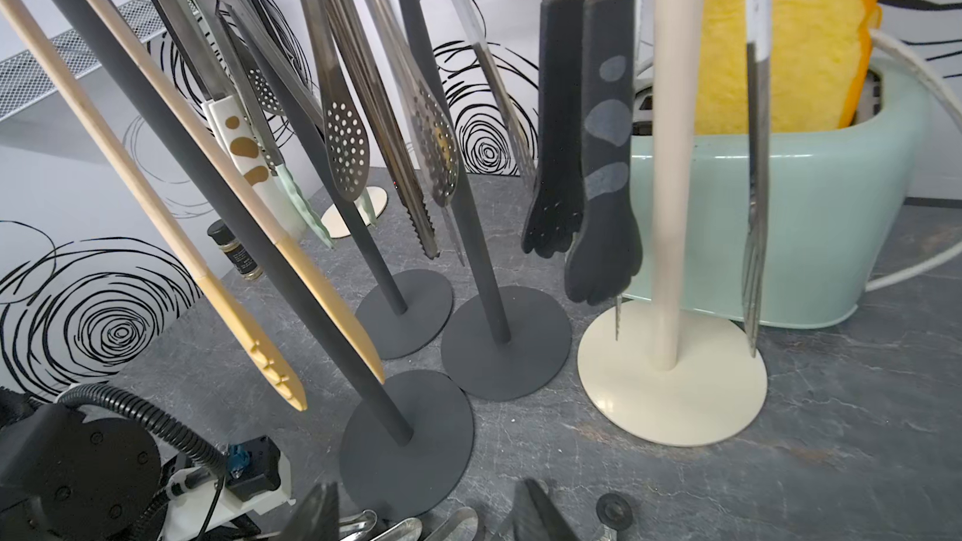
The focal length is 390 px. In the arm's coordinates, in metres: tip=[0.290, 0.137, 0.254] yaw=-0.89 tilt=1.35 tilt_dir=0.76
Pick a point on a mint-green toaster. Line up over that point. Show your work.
Mint-green toaster: at (839, 172)
Going straight down, the gripper lands: below the image
Error right in the image ≈ 0.232 m
Error up in the image ≈ 0.179 m
Image right, in the arm's axes = (cos(yaw), sin(yaw)) = (cos(-0.89), sin(-0.89)) = (0.629, -0.777)
Image up, in the arm's axes = (-sin(yaw), cos(yaw)) = (0.777, 0.629)
Move = error right × image right + error up × image up = 0.232 × (0.629, -0.777) + 0.179 × (0.777, 0.629) = (0.285, -0.068) m
Goal = tip + move = (0.290, 0.137) + (0.285, -0.068) = (0.575, 0.069) m
Distance to move = √(0.285² + (-0.068)²) = 0.293 m
Already lined up (within 0.02 m)? 0.293 ≥ 0.02, so no
